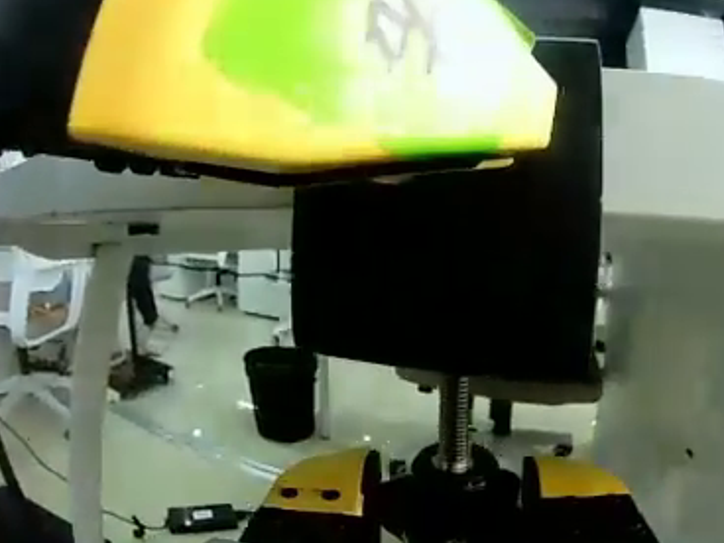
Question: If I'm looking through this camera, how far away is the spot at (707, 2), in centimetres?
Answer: Its depth is about 181.7 centimetres.

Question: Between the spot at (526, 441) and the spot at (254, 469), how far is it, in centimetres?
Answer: ~85.4 centimetres

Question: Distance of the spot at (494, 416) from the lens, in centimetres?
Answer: The camera is 104.6 centimetres from the spot at (494, 416).

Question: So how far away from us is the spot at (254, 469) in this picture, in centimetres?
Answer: Looks like 114.6 centimetres.

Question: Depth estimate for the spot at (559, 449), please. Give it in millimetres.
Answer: Estimated at 1155 millimetres.

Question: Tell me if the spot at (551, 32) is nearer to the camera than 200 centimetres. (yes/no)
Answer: no

